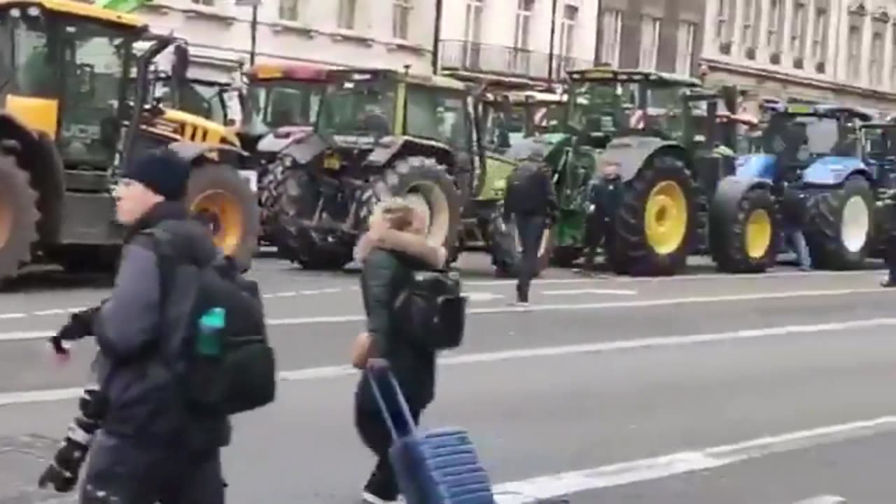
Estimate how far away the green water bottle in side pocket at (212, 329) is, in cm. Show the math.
Endpoints: (214, 307), (209, 356)
True size ≈ 15.1 cm
Size in pixels = √((214 − 209)² + (356 − 307)²) = 49 px
Focal length ≈ 1740 px
Distance = focal length × true size / size in pixels = 1740 × 15.1 / 49 = 536.2 cm
